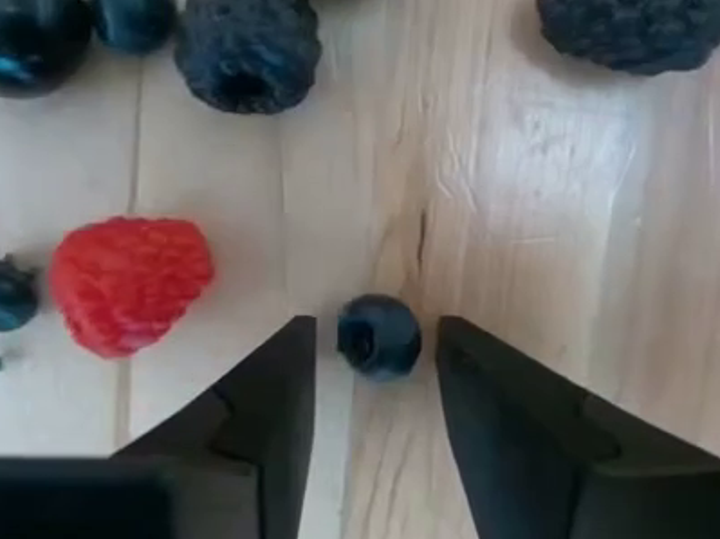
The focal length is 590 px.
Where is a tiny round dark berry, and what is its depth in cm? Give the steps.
Location: (379, 336)
Edge pixels: (338, 336), (421, 336)
Size in the image = 421 - 338 = 83 px
True size ≈ 1.4 cm
Distance = focal length * true size / size in the image = 590 * 1.4 / 83 = 10.0 cm
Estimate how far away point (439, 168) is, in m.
0.103
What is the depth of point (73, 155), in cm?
10.8
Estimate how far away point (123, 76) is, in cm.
10.5
